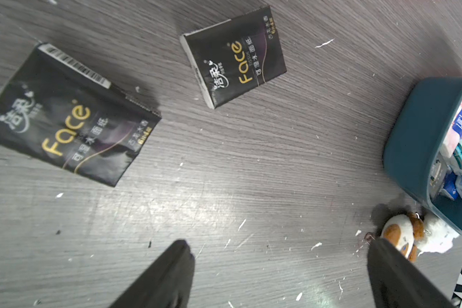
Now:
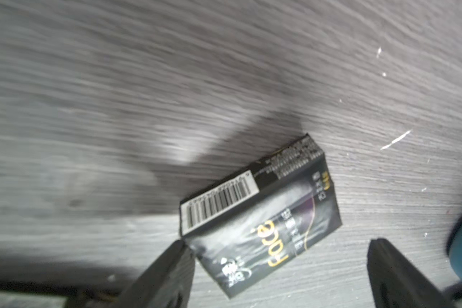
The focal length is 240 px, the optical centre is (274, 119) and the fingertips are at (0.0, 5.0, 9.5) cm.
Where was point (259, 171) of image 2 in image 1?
[234, 17]
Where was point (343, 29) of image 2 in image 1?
out of view
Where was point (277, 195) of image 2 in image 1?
[242, 23]
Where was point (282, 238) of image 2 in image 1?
[247, 60]
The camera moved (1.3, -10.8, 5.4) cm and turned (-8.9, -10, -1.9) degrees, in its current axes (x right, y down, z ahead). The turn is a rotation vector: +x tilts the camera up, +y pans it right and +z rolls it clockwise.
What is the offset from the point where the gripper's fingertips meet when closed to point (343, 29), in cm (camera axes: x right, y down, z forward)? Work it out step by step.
In image 1: out of view, so can't triangulate
Estimated depth ≈ 10.5 cm
Right of the camera ≈ 3.0 cm
Down from the camera ≈ -3.7 cm
From the fingertips = (right, down, depth) − fingertips = (3.0, -3.7, 10.5) − (0.0, 5.0, 9.5) = (3.0, -8.7, 1.0) cm
Would the fingertips close on that exact spot? no
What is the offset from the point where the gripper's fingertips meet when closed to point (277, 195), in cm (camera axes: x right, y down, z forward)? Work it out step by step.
In image 1: (242, 23)
Lens distortion: small, but non-square pixels can throw off triangulation
Estimated depth ≈ 9.3 cm
Right of the camera ≈ 0.1 cm
Down from the camera ≈ 2.7 cm
From the fingertips = (right, down, depth) − fingertips = (0.1, 2.7, 9.3) − (0.0, 5.0, 9.5) = (0.1, -2.3, -0.2) cm
Would the fingertips close on that exact spot? no
